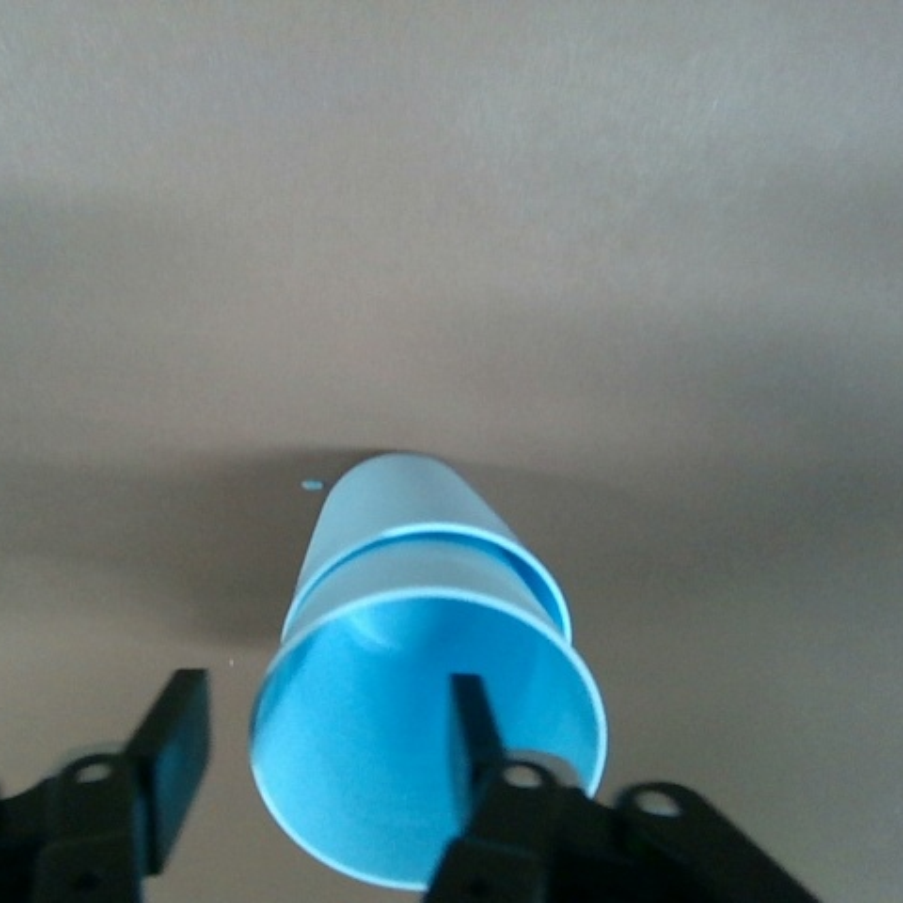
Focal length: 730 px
To point the jaws dead-on at the sky blue cup at x=418, y=591, how much should they move horizontally and vertically in the tool frame? Roughly is fine.
Answer: To center the sky blue cup at x=418, y=591 on the tool axis, the gripper moves 0.02 m right and 0.04 m up.
